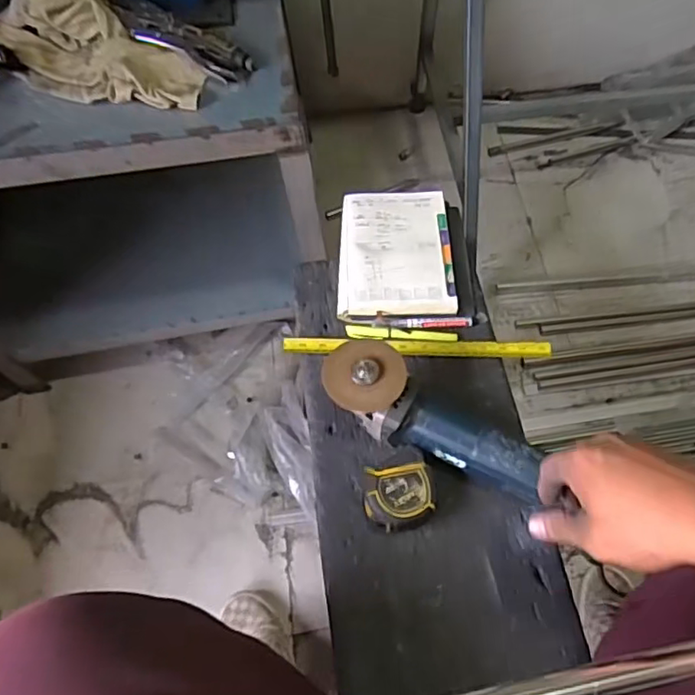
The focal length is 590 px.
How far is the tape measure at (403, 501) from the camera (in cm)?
63.5
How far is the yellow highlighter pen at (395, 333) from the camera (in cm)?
74.6
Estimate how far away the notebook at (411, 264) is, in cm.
79.4
